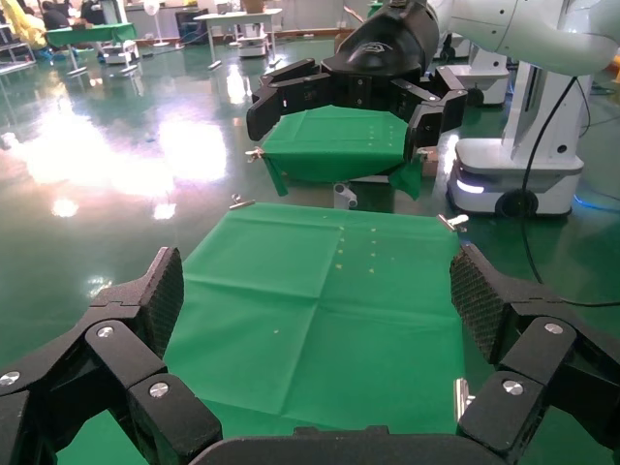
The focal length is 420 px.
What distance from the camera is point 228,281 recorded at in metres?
0.898

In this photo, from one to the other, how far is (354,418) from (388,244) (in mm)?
505

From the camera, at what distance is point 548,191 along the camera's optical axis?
2621 millimetres

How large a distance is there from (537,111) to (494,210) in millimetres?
635

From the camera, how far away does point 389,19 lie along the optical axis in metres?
0.361

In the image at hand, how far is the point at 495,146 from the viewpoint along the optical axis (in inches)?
116.33

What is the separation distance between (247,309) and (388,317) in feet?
0.916

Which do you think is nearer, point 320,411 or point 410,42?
point 410,42

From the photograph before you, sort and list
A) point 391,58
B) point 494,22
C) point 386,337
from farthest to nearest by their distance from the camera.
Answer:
point 386,337 > point 494,22 > point 391,58

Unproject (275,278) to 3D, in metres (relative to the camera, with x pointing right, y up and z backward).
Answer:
(-0.076, -0.101, -0.917)

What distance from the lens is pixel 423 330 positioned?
2.654ft

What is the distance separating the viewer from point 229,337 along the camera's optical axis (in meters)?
0.762

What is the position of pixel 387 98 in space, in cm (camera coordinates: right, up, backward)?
(6.1, 10.7, -33.9)

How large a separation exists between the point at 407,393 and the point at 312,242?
0.454m

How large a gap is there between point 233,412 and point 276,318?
0.219 meters

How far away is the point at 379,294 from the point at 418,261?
16.9 centimetres

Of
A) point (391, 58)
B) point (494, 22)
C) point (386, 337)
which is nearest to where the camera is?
point (391, 58)

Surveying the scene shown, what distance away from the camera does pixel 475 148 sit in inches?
115.76

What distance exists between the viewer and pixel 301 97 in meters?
0.340

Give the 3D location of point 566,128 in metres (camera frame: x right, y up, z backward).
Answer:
(1.461, 0.595, -2.472)

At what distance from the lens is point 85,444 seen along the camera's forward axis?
0.572m

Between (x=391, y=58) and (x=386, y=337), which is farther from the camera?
(x=386, y=337)
